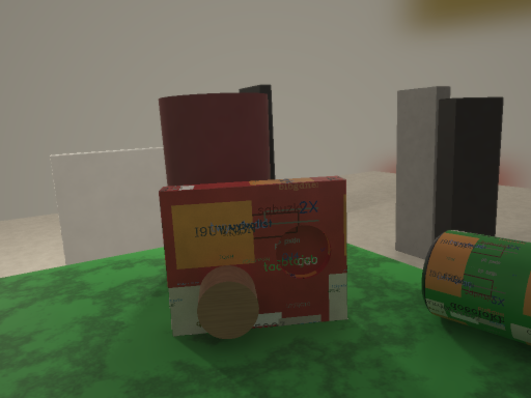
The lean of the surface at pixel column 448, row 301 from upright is 13 deg.
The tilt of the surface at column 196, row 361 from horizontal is 0 deg.
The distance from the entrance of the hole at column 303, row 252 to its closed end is 0.9 cm.
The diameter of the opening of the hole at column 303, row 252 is 4.6 cm.
